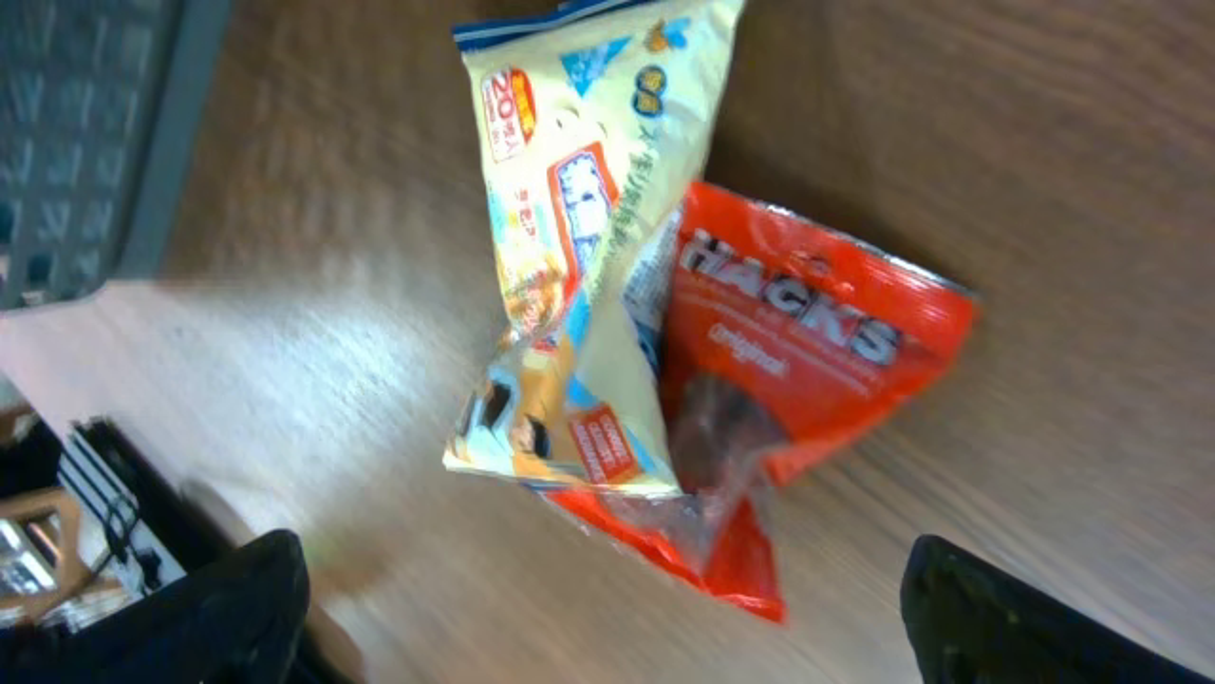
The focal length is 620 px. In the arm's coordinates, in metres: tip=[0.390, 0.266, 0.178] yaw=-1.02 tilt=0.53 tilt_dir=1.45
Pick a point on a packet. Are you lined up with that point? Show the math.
Packet: at (817, 329)
Where the gripper would land: (763, 403)
Error right in the image ≈ 0.015 m
Error up in the image ≈ 0.025 m
Image right, in the arm's axes = (cos(yaw), sin(yaw)) = (cos(-1.02), sin(-1.02)) = (0.523, -0.852)
Image up, in the arm's axes = (-sin(yaw), cos(yaw)) = (0.852, 0.523)
Move = error right × image right + error up × image up = 0.015 × (0.523, -0.852) + 0.025 × (0.852, 0.523) = (0.029, 0.000) m
Target = tip + move = (0.390, 0.266) + (0.029, 0.000) = (0.419, 0.266) m
Length of the move = √(0.029² + 0.000²) = 0.029 m
Lined up (within 0.02 m)? 0.029 ≥ 0.02, so no
